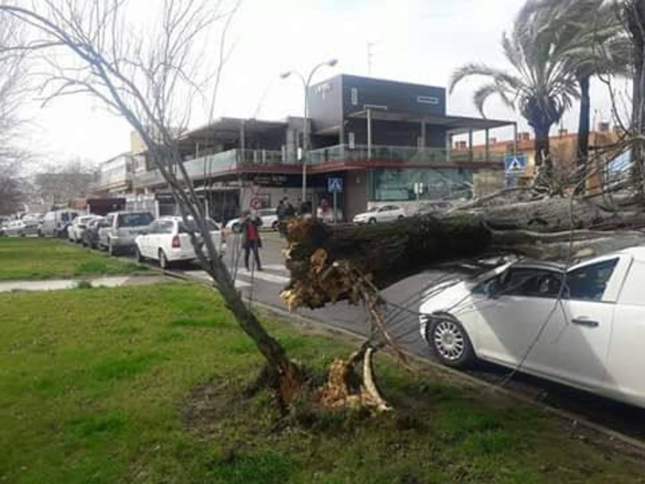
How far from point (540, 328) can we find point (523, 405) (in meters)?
0.72

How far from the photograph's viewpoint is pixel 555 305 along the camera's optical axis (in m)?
5.26

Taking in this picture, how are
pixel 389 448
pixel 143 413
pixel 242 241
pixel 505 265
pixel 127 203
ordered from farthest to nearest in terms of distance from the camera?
pixel 127 203 > pixel 242 241 > pixel 505 265 > pixel 143 413 > pixel 389 448

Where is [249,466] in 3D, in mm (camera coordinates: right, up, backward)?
(-474, -1451, -3896)

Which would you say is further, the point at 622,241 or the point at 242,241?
the point at 242,241

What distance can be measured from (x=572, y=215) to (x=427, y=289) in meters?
1.55

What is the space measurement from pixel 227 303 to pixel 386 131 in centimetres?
3994

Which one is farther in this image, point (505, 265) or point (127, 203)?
point (127, 203)

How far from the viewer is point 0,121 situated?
835 inches

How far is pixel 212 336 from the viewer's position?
7.68 m

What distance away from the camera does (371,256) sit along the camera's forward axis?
4.76 meters

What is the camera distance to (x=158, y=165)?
4.61 metres

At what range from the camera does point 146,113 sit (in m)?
4.56

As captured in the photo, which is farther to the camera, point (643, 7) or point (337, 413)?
point (643, 7)

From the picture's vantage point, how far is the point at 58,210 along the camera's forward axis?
48125 mm

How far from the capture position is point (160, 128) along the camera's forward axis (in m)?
4.61

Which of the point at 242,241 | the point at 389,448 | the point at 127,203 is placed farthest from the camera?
the point at 127,203

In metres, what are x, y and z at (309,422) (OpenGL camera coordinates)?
(-0.09, -1.34, -4.45)

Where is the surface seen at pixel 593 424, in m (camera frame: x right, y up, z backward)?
(2.14, -1.43, -4.75)

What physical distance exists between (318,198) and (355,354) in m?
37.2

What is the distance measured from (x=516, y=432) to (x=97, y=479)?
9.59ft

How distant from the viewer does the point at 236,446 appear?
4238 mm

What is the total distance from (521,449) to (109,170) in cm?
7694
